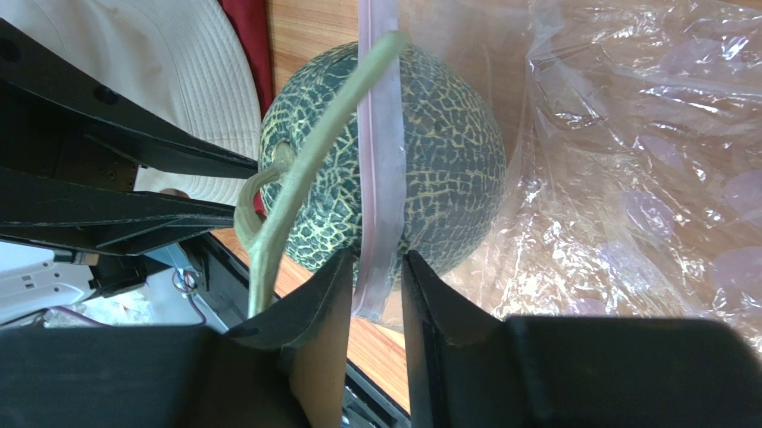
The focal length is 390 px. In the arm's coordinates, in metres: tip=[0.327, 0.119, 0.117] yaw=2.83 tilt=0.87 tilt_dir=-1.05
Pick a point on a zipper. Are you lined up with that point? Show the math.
Zipper: pixel (375, 134)
Where the gripper would land if lowered vertically: (495, 194)
Gap right in the picture ~ 0.012 m (measured in the arm's xy plane; from this camera angle, the point appears left of the landing spot)
Gap up in the picture ~ 0.049 m
Picture right, in the arm's axes = (cos(yaw), sin(yaw)) = (cos(2.83), sin(2.83)) = (-0.952, 0.307)
Picture up, in the arm's axes = (-sin(yaw), cos(yaw)) = (-0.307, -0.952)
Move = gap right * picture right + gap up * picture up = 0.012 * (-0.952, 0.307) + 0.049 * (-0.307, -0.952) = (-0.026, -0.043) m
New position = tip + move = (0.327, 0.119) + (-0.026, -0.043) = (0.301, 0.076) m
Distance to move = sqrt((-0.026)**2 + (-0.043)**2) = 0.050 m
Lined up (within 0.02 m)? 0.050 >= 0.02, so no
